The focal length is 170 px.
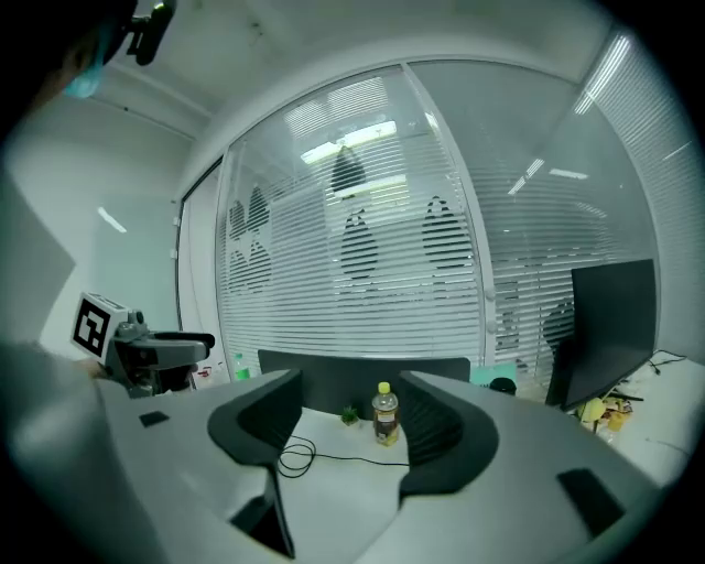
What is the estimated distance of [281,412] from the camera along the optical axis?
0.210ft

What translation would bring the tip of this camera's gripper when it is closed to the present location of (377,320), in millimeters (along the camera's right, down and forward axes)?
(87, 56, 429)

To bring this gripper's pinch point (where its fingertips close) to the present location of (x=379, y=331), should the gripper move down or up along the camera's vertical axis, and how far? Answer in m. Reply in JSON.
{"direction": "down", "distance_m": 0.093}

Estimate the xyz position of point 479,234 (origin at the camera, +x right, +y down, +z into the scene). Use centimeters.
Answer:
(36.4, -15.2, 39.8)

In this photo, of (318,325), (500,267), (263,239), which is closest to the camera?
(500,267)

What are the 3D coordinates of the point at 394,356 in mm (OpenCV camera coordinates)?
(136, 226, 509)

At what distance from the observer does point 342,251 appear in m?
0.588

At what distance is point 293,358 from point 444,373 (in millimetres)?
506

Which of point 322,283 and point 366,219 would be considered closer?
point 366,219

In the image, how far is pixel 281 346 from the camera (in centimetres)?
67.1

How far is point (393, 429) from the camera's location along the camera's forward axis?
1.213 feet

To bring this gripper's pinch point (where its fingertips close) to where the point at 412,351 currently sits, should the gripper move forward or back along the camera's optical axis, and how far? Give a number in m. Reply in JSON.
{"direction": "forward", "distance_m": 0.384}

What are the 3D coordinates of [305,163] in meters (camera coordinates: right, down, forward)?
(-0.216, -0.564, 0.643)

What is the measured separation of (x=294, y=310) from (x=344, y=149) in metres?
0.703

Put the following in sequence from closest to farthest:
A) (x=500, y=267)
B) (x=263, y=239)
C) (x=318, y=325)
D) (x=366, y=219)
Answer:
(x=500, y=267)
(x=366, y=219)
(x=318, y=325)
(x=263, y=239)

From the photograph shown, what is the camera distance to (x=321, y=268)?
61.7 centimetres

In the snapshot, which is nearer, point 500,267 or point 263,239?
point 500,267

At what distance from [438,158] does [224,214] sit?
1.155m

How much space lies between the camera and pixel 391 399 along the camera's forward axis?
388 mm

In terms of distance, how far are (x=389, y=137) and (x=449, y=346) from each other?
779mm

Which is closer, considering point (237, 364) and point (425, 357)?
point (425, 357)

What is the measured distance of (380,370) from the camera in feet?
1.524

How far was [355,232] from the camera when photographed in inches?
22.46

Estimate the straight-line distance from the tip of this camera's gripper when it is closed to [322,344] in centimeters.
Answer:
53.4

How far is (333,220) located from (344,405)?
0.675 metres

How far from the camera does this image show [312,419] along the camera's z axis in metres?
0.514

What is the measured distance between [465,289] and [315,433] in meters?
0.668
